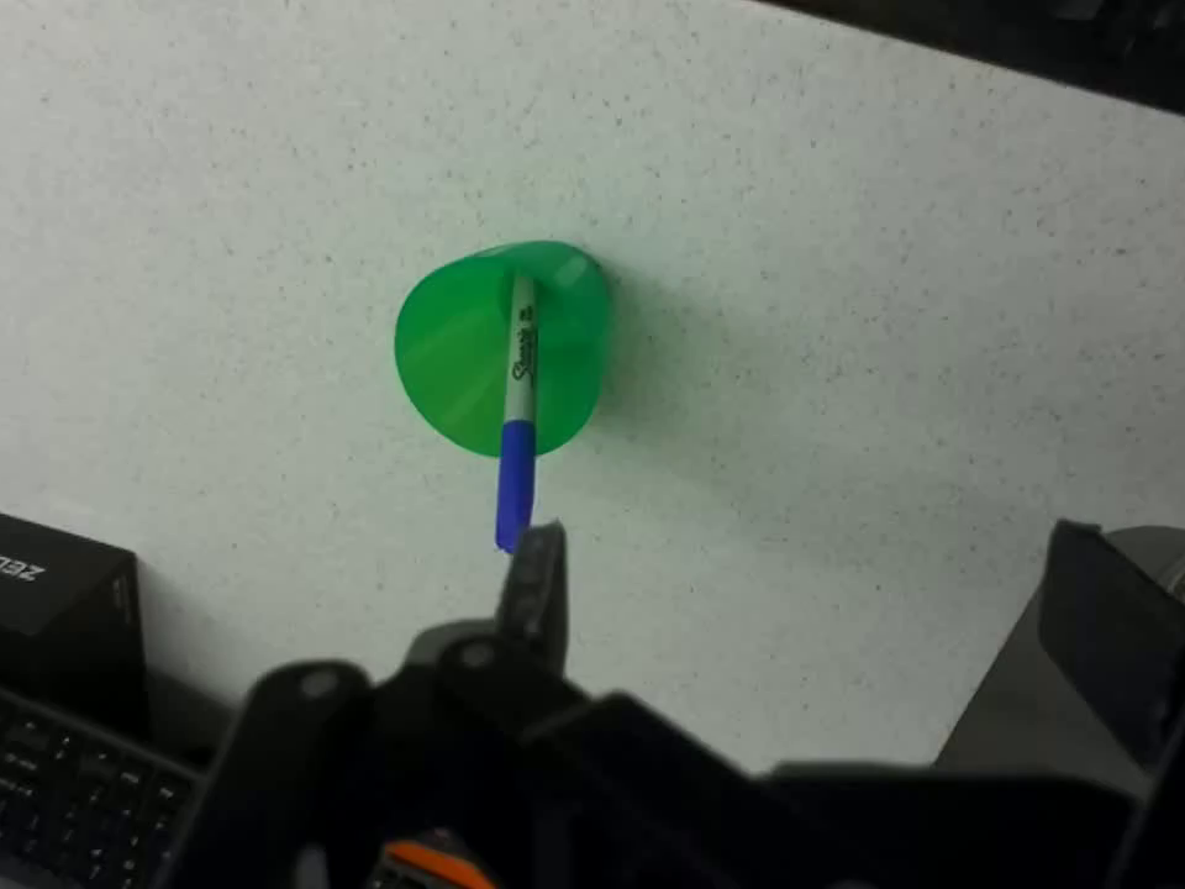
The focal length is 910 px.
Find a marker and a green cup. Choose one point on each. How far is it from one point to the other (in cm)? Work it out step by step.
Marker: pixel (515, 473), depth ~ 30.1 cm
Green cup: pixel (454, 316), depth ~ 32.7 cm
Gap in the image plane ~ 6.1 cm
Depth gap = 32.7 - 30.1 = 2.6 cm
Total distance = sqrt(gap in the image plane**2 + depth gap**2) = sqrt(6.1**2 + 2.6**2) = 6.6 cm
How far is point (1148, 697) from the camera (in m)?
0.129
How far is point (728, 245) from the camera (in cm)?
37.2
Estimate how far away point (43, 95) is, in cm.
40.6
